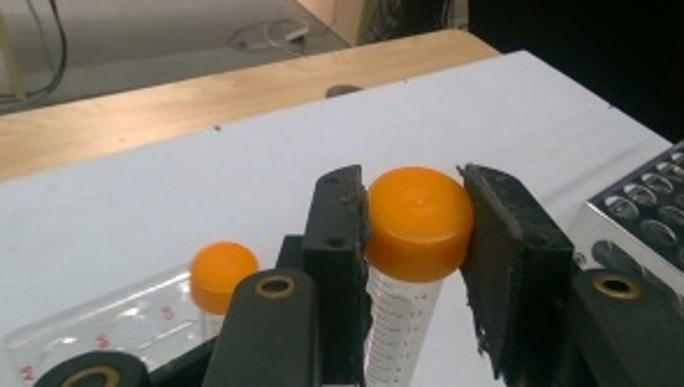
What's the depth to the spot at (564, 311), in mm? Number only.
72

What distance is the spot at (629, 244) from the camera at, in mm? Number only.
272

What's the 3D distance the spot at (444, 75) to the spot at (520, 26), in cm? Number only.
94.3

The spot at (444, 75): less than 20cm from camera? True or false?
False.

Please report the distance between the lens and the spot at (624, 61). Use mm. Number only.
1079

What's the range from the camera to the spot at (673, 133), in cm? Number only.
102.5

